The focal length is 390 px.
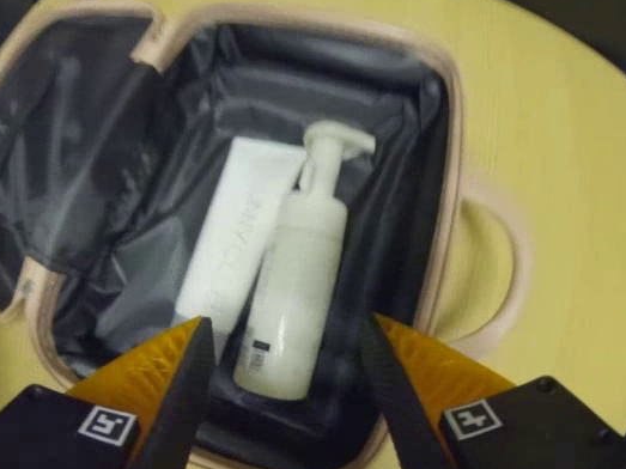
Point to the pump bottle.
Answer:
[299, 273]

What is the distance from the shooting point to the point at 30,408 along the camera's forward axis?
7.1cm

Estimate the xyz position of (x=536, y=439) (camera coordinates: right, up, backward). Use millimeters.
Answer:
(52, -54, -67)

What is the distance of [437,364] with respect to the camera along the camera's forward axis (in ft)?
0.377

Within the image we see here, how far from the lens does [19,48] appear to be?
273 millimetres

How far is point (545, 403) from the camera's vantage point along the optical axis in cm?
7.9

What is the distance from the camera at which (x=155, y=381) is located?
0.104m

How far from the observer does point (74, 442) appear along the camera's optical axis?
0.064m

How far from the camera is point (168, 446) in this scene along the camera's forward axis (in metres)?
0.083

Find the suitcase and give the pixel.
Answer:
(192,213)

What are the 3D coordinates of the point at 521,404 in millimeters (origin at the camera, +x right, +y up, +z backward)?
(53, -50, -81)

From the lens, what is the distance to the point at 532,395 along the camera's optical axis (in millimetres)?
83
